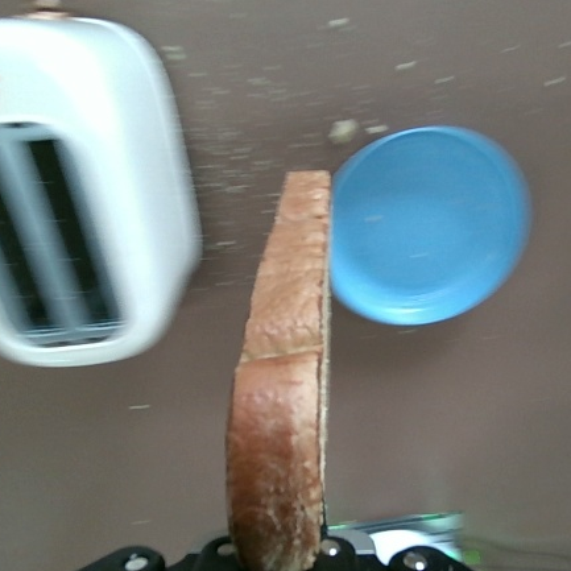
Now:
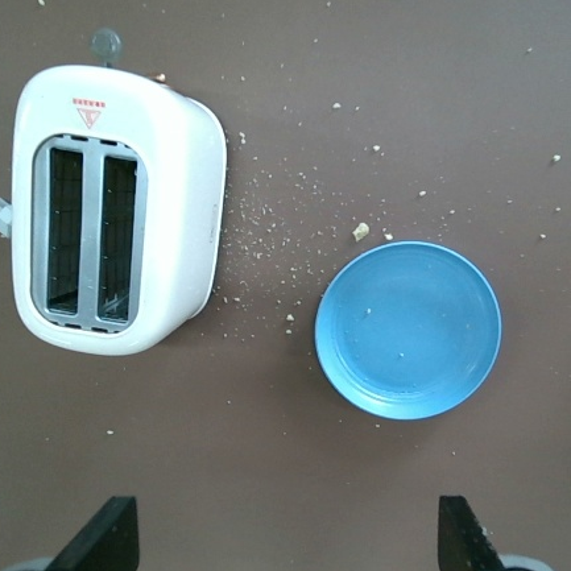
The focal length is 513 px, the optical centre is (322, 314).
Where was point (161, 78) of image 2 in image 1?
[43, 2]
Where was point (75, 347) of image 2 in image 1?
[77, 362]
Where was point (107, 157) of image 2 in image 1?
[20, 142]
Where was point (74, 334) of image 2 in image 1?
[69, 351]
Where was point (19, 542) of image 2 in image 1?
[89, 521]
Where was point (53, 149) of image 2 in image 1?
out of view
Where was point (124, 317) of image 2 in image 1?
[115, 316]
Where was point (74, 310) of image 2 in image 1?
[57, 325]
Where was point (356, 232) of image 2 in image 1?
[336, 134]
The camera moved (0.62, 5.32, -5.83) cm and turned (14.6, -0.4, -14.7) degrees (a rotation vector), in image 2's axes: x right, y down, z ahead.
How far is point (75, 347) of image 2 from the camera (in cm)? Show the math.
Match in image 1: (77, 362)
Lens distortion: small
Corrected for the turn = (77, 362) rotated by (-14.6, 0.4, 14.7) degrees = (50, 430)
Shift in y = 430 - 347 = 83 px
Pixels from centre = 430 - 314 = 116 px
Depth = (focal length * move down - pixels from centre * move ahead) / shift = (513 * 5.32 - 116 * (-5.83)) / 83 = (2729.16 - (-676.28)) / 83 = 3405.44 / 83 = 41.0 cm
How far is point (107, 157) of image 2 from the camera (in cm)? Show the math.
Match in image 1: (20, 142)
Lens distortion: small
Corrected for the turn = (20, 142) rotated by (-14.6, 0.4, 14.7) degrees = (78, 213)
Shift in y = 213 - 157 = 56 px
Pixels from centre = 213 - 314 = -101 px
Depth = (focal length * move down - pixels from centre * move ahead) / shift = (513 * 5.32 - (-101) * (-5.83)) / 56 = (2729.16 - 588.83) / 56 = 2140.33 / 56 = 38.2 cm
